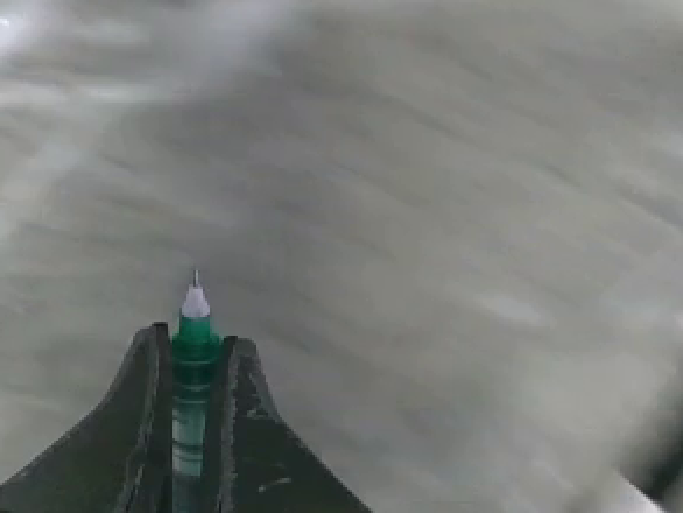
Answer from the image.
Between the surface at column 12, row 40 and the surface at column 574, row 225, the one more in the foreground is the surface at column 12, row 40.
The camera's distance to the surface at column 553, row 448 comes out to 203mm.
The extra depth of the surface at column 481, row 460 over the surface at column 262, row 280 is 33mm.
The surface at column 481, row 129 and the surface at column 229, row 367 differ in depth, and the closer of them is the surface at column 229, row 367.
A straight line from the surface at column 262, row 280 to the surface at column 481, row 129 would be 48mm long.
